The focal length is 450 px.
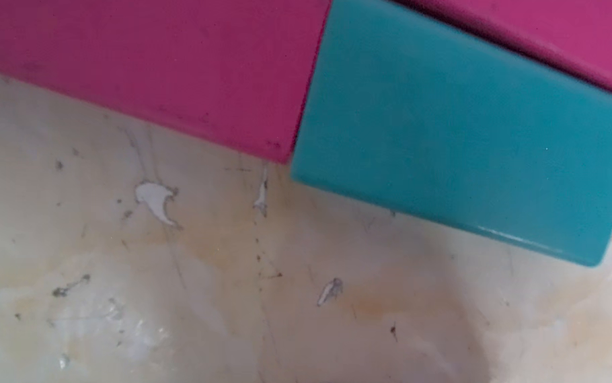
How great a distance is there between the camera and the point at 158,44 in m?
0.071

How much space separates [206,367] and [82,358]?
23 millimetres

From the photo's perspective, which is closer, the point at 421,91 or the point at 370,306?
the point at 421,91

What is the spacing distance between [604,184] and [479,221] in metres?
0.024

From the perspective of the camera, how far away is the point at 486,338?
95 millimetres

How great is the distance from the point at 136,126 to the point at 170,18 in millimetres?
23

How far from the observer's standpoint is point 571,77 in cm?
7.2

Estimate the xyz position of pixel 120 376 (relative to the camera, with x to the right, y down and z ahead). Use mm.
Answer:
(-36, 35, 95)

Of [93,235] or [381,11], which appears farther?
[93,235]

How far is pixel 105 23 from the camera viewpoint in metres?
0.071

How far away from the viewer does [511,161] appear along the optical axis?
0.242 feet

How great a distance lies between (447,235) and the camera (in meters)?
0.091

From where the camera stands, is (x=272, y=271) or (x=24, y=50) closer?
(x=24, y=50)

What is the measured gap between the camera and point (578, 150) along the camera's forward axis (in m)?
0.073

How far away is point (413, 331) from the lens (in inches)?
3.71

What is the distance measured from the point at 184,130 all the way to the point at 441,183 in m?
0.041

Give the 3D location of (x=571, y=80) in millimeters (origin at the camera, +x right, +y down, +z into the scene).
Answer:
(46, -18, 72)

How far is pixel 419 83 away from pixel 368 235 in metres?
0.031

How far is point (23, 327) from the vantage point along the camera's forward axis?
0.093 meters

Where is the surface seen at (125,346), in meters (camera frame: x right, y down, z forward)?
(-0.034, 0.029, 0.094)

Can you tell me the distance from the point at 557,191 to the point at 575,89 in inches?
0.65
